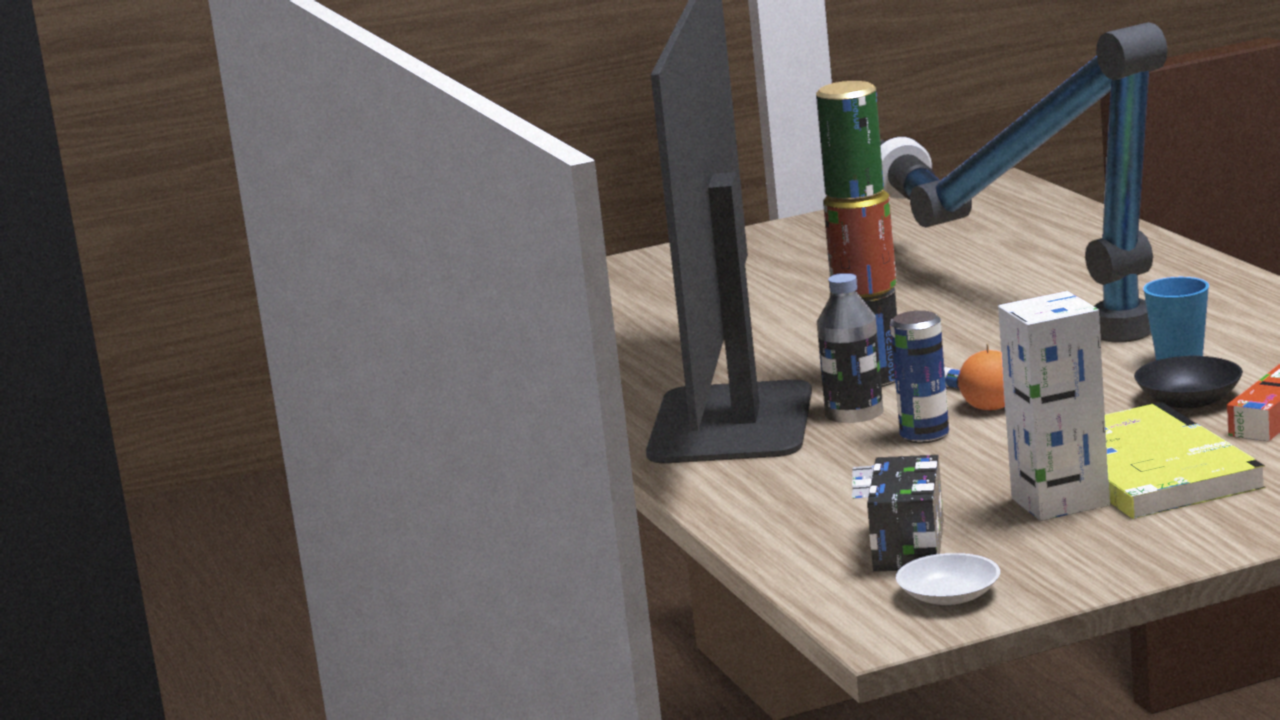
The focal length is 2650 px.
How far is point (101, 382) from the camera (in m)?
4.004
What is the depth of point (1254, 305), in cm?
312.4
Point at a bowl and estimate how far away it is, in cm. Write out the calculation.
Location: (1188, 380)
Edge pixels: (1137, 382), (1237, 382)
Apparent size = 1237 - 1137 = 100 px
Real size ≈ 10.6 cm
Depth = focal length * real size / apparent size = 2650 * 10.6 / 100 = 280.9 cm
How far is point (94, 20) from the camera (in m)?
5.283
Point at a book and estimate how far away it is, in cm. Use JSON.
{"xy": [1171, 462], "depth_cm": 263.0}
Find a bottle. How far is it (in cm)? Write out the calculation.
Location: (849, 355)
Edge pixels: (841, 274), (855, 422)
Apparent size = sqrt((855 - 841)^2 + (422 - 274)^2) = 149 px
Real size ≈ 16.5 cm
Depth = focal length * real size / apparent size = 2650 * 16.5 / 149 = 293.5 cm
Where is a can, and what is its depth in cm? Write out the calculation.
Location: (861, 242)
Edge pixels: (856, 201), (864, 296)
Apparent size = sqrt((864 - 856)^2 + (296 - 201)^2) = 95 px
Real size ≈ 10.9 cm
Depth = focal length * real size / apparent size = 2650 * 10.9 / 95 = 304.1 cm
